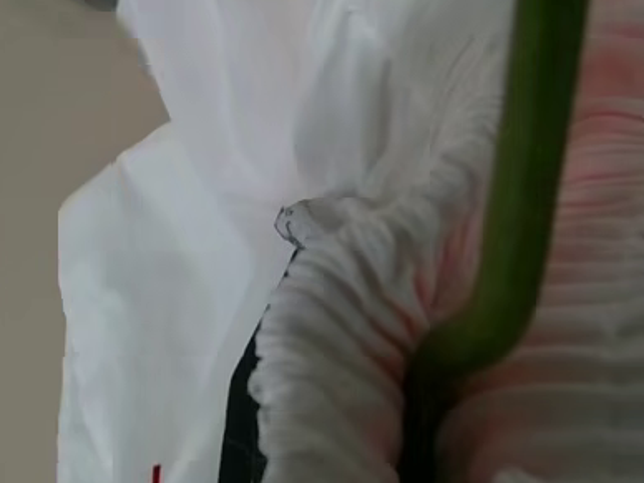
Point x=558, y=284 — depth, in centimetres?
10.5 cm
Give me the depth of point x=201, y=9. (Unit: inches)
8.2 in
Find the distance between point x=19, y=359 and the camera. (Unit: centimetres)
35.9 cm
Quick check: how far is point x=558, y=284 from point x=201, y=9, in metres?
0.153 m
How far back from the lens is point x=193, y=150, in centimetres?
25.5 cm
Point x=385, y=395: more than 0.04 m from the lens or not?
yes
